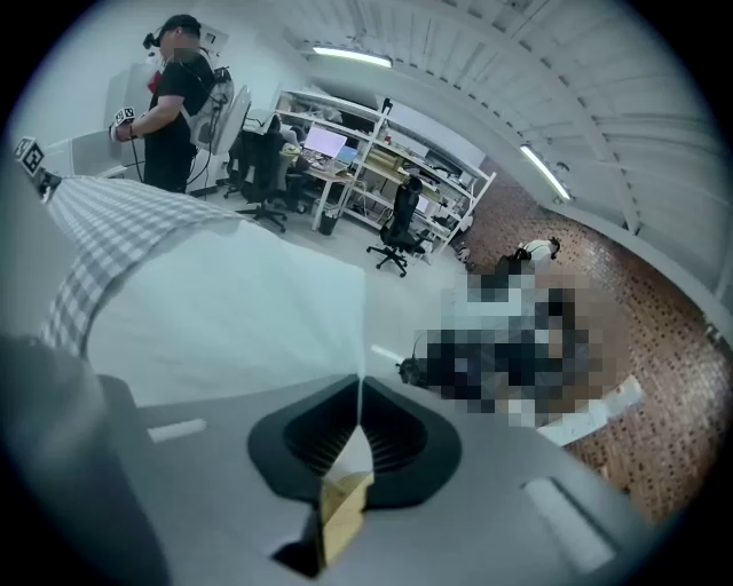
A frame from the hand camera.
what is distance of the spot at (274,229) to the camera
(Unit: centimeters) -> roughly 207.2 cm
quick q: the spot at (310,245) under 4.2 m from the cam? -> yes
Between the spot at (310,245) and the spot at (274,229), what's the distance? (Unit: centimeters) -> roughly 54.7 cm
